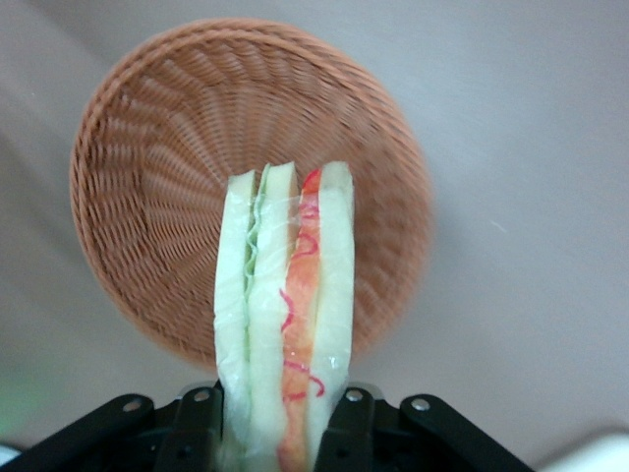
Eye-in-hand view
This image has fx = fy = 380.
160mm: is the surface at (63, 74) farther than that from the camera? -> yes
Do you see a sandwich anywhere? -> yes
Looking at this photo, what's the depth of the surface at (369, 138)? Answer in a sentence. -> Looking through the camera, the surface at (369, 138) is about 294mm away.
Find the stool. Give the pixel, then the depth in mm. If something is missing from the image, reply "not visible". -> not visible
